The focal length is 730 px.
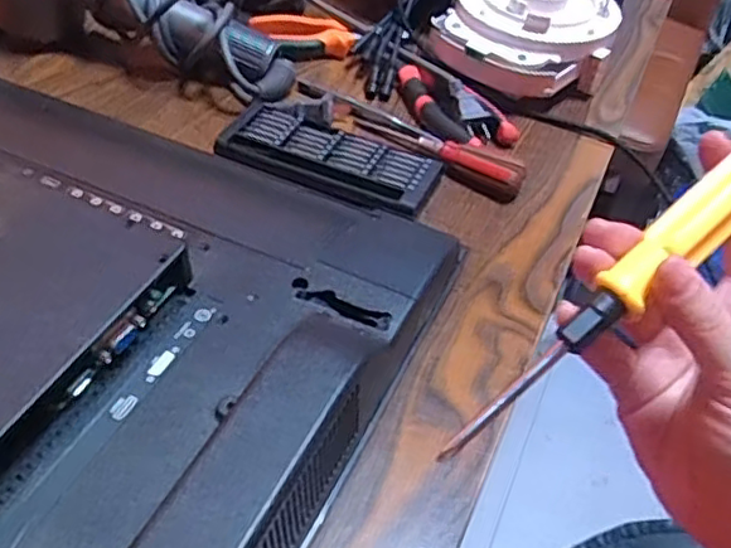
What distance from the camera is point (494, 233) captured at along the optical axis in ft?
1.65

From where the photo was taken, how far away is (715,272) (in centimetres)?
28.4

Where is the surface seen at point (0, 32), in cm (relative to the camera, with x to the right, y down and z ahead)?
(-29.3, -19.4, 59.9)

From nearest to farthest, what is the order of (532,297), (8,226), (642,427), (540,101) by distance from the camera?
(642,427) → (8,226) → (532,297) → (540,101)

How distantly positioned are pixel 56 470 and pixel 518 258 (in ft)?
1.01

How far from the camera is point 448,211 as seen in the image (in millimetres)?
520

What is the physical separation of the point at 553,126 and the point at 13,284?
0.42 meters

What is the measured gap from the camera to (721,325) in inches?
9.67

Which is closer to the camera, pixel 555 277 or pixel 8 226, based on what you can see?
pixel 8 226

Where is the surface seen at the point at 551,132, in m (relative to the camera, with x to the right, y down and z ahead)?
(0.151, -0.114, 0.591)

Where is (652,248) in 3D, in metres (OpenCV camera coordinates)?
(0.099, -0.009, 0.252)

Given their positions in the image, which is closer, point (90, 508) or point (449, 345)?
point (90, 508)

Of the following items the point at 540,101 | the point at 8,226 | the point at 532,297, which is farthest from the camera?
the point at 540,101

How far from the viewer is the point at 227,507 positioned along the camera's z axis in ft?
0.91

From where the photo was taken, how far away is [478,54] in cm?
59.6

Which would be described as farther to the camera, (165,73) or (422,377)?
(165,73)

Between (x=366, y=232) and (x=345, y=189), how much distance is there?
0.259 feet

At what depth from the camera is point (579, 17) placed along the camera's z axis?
60.9cm

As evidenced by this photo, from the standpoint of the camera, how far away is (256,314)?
1.239ft

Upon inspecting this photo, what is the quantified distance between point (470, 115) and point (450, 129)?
0.02 meters

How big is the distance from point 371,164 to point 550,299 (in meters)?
0.16

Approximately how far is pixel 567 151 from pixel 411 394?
0.919 ft

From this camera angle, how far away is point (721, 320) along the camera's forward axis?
0.25m
